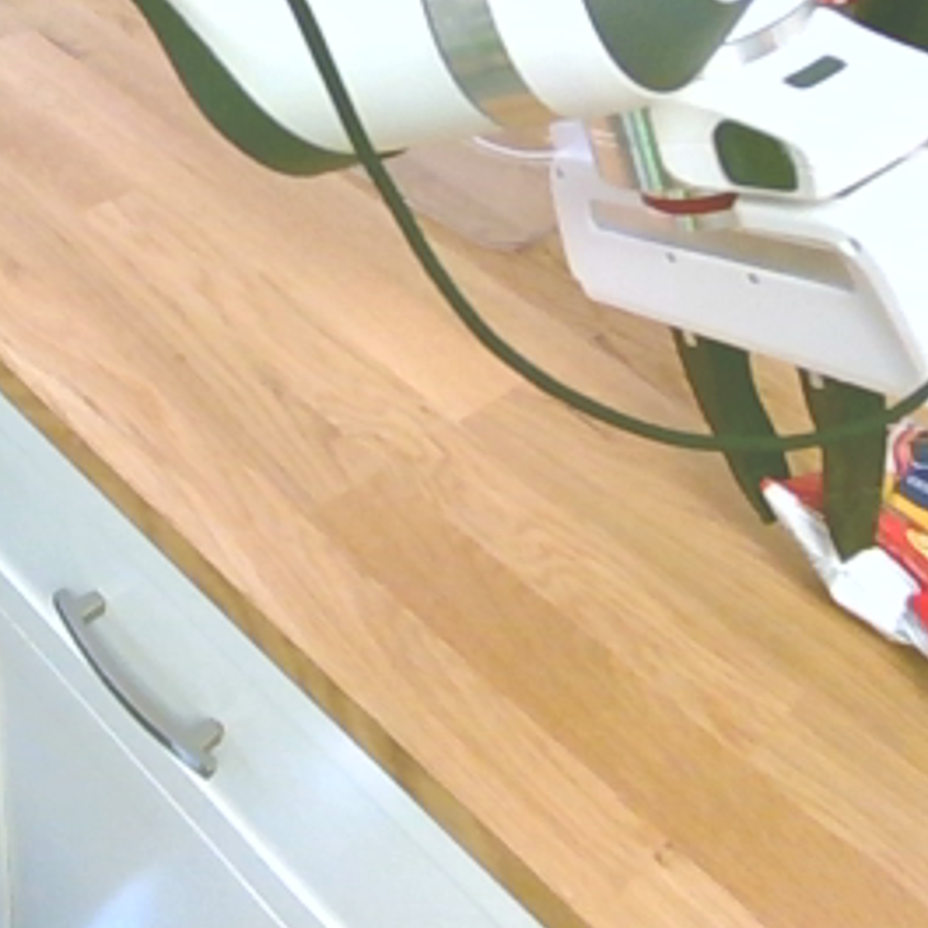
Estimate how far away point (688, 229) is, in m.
0.506
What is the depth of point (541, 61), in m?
0.361
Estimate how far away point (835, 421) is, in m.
0.490
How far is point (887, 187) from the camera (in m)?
0.415
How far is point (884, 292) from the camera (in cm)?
41.6
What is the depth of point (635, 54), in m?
0.354
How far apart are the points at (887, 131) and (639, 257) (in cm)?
14.4
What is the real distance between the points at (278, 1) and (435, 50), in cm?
5.2
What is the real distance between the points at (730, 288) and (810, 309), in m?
0.040
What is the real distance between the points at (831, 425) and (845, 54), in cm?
13.8
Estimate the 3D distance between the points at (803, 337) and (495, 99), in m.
0.165
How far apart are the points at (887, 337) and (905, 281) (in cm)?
2.9
